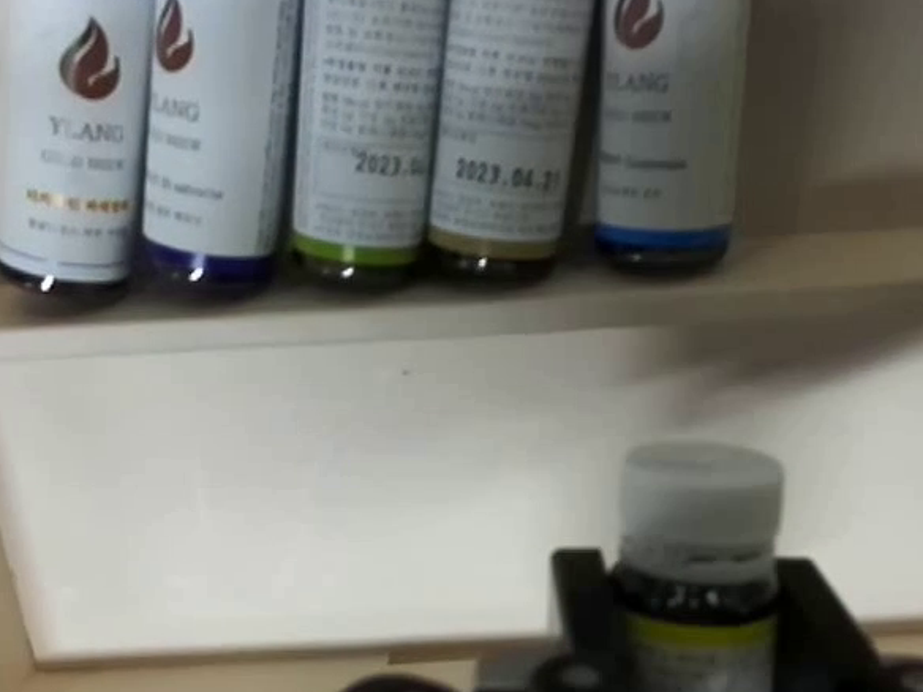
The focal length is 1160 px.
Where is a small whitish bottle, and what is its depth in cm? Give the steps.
Location: (372, 81)
Edges: (300, 102), (437, 110)
Span in the image = sqrt((437 - 300)^2 + (110 - 102)^2) = 137 px
Physical span ≈ 2.3 cm
Distance = focal length * physical span / span in the image = 1160 * 2.3 / 137 = 19.5 cm
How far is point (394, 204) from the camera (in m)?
0.199
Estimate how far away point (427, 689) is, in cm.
12.3
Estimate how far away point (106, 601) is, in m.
0.257
